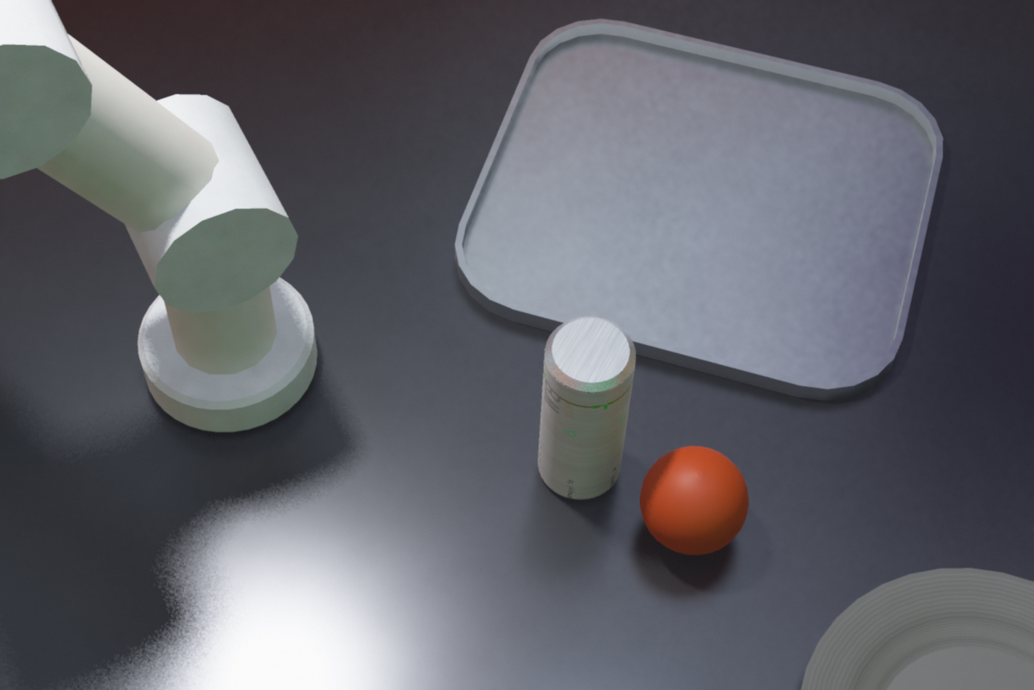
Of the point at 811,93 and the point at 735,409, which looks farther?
the point at 811,93

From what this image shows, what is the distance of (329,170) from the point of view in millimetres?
1223

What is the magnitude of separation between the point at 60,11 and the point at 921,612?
2.576ft

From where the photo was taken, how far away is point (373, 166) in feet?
4.021

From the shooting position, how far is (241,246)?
3.154ft

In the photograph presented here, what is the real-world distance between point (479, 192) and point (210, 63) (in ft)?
0.808

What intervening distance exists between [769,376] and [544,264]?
17.7 cm

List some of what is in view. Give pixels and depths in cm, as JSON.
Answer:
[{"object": "can", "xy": [585, 406], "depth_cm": 97.8}]

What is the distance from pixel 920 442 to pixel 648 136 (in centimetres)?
30.8

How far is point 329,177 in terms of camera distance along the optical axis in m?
1.219

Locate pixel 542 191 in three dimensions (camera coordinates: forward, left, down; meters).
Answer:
(1.212, -0.018, -0.111)

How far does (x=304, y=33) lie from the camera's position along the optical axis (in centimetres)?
130.0

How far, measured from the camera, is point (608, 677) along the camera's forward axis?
1.006 meters

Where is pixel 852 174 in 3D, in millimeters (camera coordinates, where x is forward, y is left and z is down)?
(1227, -244, -124)

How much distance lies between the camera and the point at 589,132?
124.4cm

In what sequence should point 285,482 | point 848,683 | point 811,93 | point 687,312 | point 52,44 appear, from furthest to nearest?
point 811,93 → point 687,312 → point 285,482 → point 848,683 → point 52,44

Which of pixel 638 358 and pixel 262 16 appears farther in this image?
pixel 262 16

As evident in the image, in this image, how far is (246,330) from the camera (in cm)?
105.0
